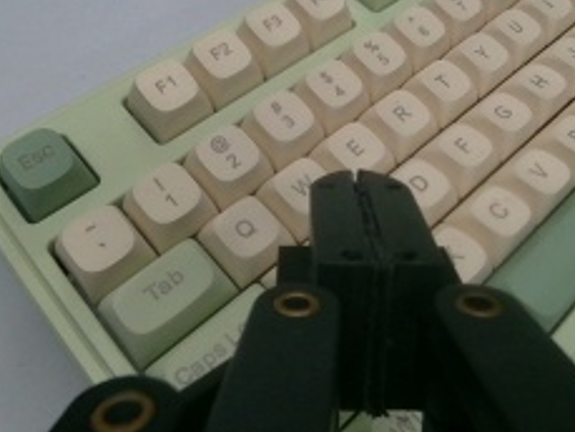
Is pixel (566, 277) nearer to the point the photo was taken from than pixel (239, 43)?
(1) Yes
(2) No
(1)

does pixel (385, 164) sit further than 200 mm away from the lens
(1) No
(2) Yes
(1)

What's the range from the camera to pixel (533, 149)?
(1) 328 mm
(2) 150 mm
(2)

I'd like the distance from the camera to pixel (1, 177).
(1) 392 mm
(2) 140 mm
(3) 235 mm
(2)

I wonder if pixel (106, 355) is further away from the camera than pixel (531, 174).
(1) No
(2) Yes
(1)

